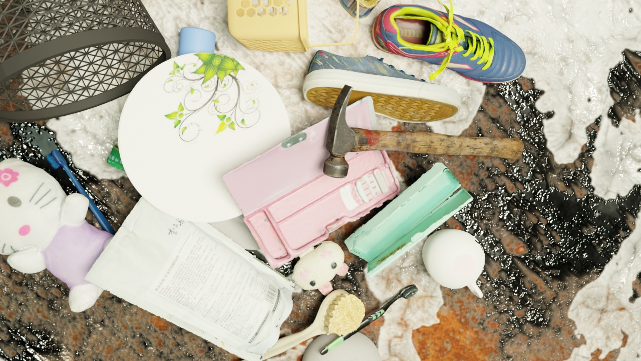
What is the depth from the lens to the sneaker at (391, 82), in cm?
66.3
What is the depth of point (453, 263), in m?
0.674
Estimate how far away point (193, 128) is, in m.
0.618
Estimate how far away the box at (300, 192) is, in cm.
65.8
